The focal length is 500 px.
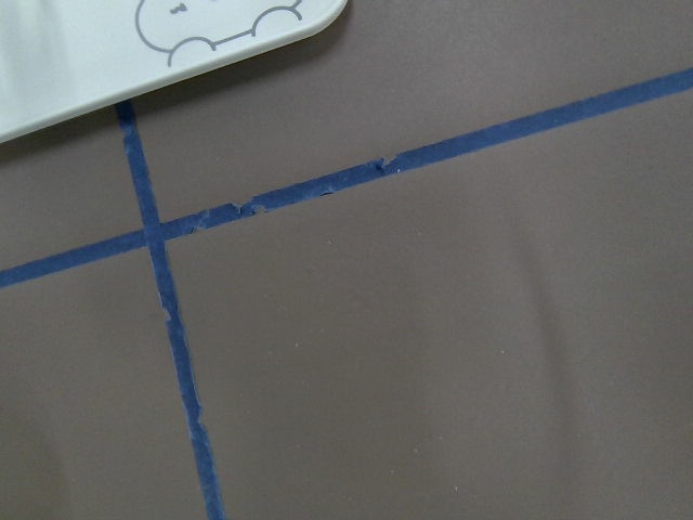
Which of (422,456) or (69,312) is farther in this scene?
(69,312)

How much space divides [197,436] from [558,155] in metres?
0.24

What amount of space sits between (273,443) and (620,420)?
17.3cm

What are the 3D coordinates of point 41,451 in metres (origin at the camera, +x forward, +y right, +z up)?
(0.280, -0.172, -0.108)

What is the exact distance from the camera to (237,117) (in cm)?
27.5

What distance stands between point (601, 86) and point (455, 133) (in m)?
0.07

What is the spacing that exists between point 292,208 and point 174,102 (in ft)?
0.30

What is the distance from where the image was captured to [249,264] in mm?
269

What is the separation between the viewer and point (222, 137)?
275 mm

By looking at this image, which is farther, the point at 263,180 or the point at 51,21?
the point at 51,21

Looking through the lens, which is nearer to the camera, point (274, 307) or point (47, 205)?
point (274, 307)

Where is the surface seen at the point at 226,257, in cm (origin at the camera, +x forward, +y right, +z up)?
(27.1, -6.6, 0.1)

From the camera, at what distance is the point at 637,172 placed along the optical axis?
24.6cm

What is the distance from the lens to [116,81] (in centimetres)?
28.1

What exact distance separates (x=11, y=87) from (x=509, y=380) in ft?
1.06

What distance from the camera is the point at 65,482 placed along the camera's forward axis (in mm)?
277

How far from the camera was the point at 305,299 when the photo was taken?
0.867 ft

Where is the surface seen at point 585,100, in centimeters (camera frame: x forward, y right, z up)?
(25.1, 11.9, 7.9)

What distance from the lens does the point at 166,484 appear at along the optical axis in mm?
269

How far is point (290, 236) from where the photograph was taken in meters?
0.27

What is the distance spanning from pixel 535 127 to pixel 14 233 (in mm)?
295
